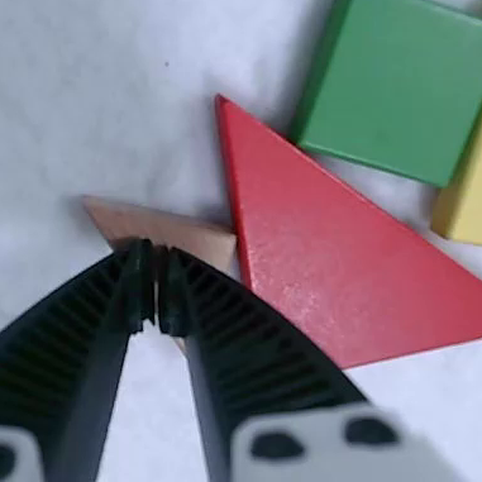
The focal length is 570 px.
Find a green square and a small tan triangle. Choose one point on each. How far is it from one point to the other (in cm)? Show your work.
Green square: at (397, 79), depth ≈ 11.4 cm
Small tan triangle: at (170, 230), depth ≈ 12.3 cm
Offset in the image plane ≈ 5.5 cm
Depth offset = 12.3 − 11.4 = 0.9 cm
Distance = √(offset in the image plane² + depth offset²) = √(5.5² + 0.9²) = 5.6 cm
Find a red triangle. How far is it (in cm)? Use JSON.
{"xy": [334, 242], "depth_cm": 12.5}
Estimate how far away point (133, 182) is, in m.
0.126
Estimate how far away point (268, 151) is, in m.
0.119
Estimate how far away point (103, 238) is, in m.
0.129
